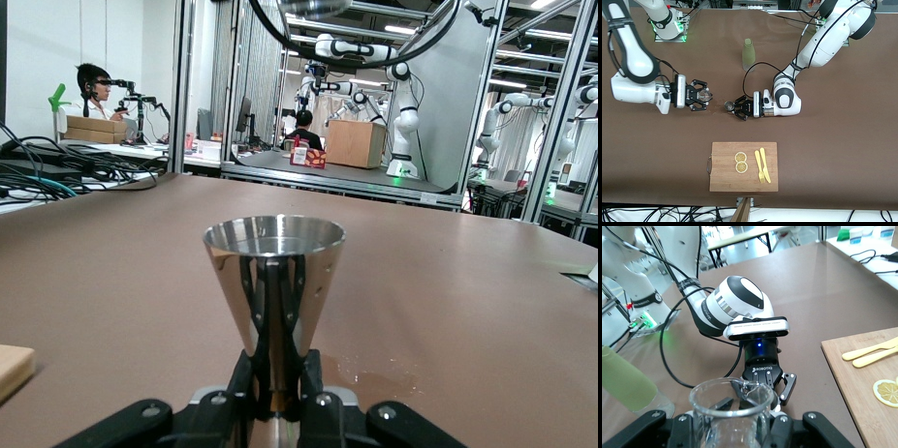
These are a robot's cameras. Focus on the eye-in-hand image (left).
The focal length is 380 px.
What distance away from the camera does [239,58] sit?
184.4 cm

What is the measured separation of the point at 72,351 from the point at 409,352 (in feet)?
0.891

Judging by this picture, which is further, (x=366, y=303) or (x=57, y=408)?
(x=366, y=303)

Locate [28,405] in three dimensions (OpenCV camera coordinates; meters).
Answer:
(-0.159, 0.106, 0.219)

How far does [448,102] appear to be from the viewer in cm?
219.7

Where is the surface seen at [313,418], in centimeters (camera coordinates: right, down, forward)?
(0.4, 5.6, 10.7)

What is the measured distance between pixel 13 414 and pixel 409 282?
43.4cm

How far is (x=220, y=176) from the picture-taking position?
74.15 inches

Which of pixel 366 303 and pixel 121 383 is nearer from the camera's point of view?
pixel 121 383

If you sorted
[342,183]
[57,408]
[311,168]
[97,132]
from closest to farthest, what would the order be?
1. [57,408]
2. [342,183]
3. [311,168]
4. [97,132]

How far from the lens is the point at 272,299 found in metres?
0.103

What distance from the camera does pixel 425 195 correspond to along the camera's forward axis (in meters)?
1.791

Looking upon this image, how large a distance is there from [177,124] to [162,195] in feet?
1.358

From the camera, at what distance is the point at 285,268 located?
10.1cm

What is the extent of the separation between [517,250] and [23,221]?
0.912 metres

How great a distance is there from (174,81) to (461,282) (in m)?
1.041

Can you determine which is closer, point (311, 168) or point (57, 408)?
point (57, 408)

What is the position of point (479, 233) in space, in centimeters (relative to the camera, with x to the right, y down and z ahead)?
(45.6, 2.5, 93.9)

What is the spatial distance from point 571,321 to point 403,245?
309mm

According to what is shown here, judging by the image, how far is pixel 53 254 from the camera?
446 millimetres

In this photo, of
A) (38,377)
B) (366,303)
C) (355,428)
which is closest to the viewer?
(355,428)

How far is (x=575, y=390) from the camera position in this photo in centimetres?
30.4

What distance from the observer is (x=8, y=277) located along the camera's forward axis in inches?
14.70
